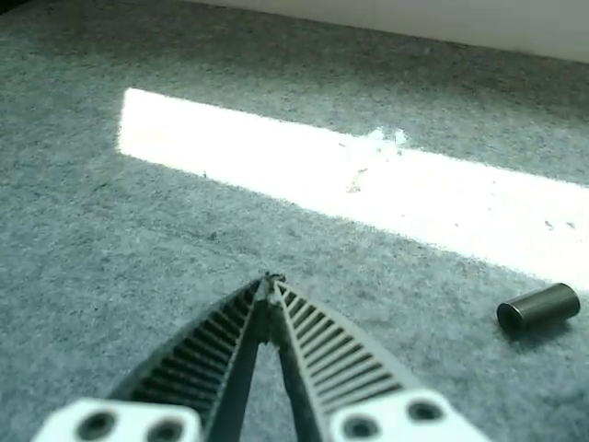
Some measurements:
Input: Do you know how wide the dark sleeve is? Reply in plain English.
Output: 1.6 centimetres wide.
Input: Need to know how long the dark sleeve is before moving on. Reply in plain English.
Output: Maybe 3.9 centimetres.
